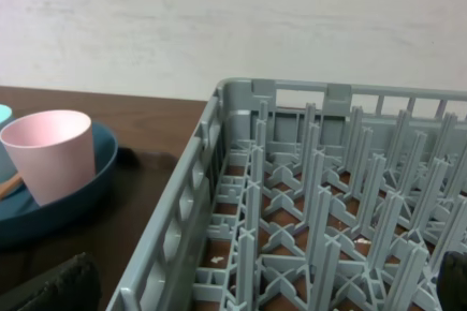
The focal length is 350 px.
The distance from the fingertips to the plate located at <17, 221> is 274 mm.
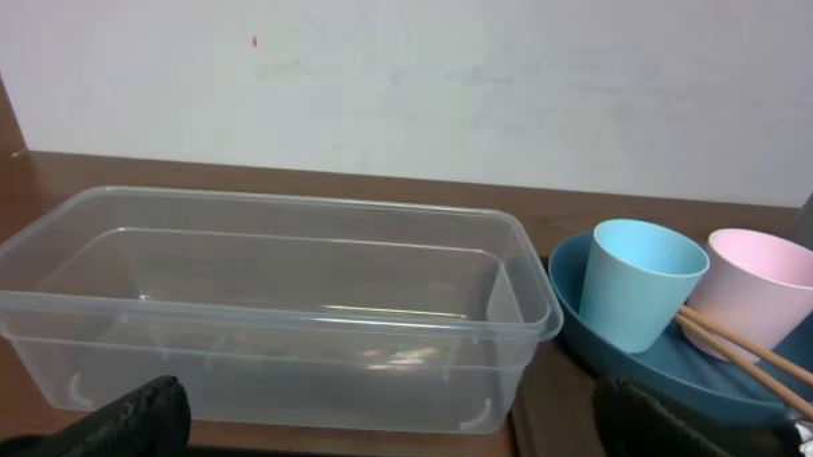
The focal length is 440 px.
The distance from the fingertips to the blue plate located at <749, 407> is 264 mm.
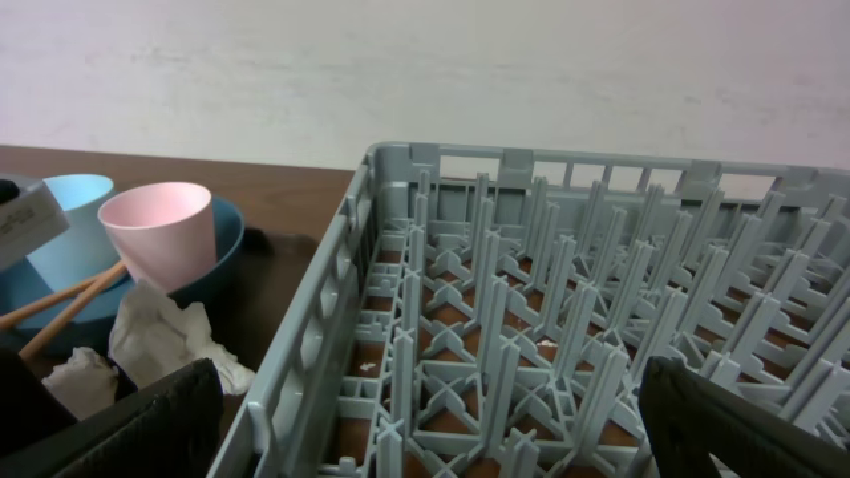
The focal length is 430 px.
The distance from the fingertips to the blue plate located at <24, 287> is 415 mm.
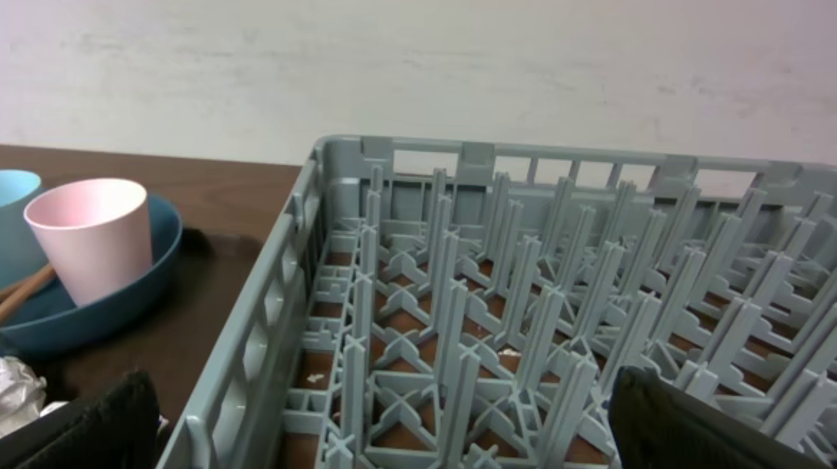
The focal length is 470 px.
The distance from the fingertips to the blue plate located at <50, 326> is 273 mm.
